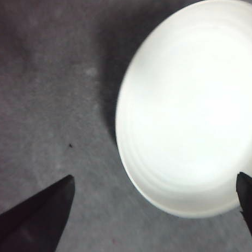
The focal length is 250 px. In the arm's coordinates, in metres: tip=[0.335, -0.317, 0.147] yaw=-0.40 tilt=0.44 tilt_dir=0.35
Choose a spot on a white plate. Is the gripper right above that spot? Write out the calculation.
White plate: at (207, 104)
Going straight down, the gripper lands at: (121, 148)
Error right in the image ≈ 0.091 m
Error up in the image ≈ 0.039 m
Image right, in the arm's axes = (cos(yaw), sin(yaw)) = (cos(-0.40), sin(-0.40)) = (0.921, -0.389)
Image up, in the arm's axes = (-sin(yaw), cos(yaw)) = (0.389, 0.921)
Move = error right × image right + error up × image up = 0.091 × (0.921, -0.389) + 0.039 × (0.389, 0.921) = (0.099, 0.001) m
New position = tip + move = (0.335, -0.317) + (0.099, 0.001) = (0.434, -0.316) m
Length of the move = √(0.099² + 0.001²) = 0.099 m
Lined up (within 0.02 m)? 0.099 ≥ 0.02, so no
